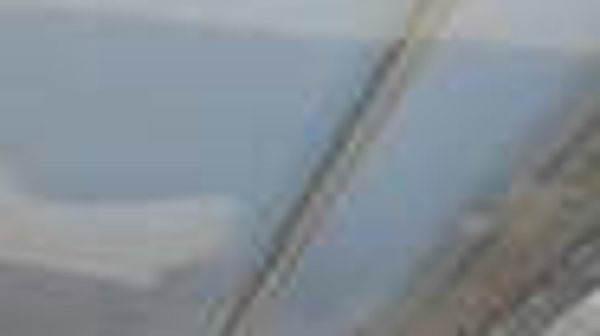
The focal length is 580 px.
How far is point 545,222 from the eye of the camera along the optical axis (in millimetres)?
155

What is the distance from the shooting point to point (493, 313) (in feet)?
0.550

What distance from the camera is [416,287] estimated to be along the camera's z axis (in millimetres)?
185

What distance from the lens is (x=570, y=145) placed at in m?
0.144

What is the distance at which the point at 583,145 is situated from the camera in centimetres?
14.1

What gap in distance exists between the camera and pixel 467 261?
0.177 metres
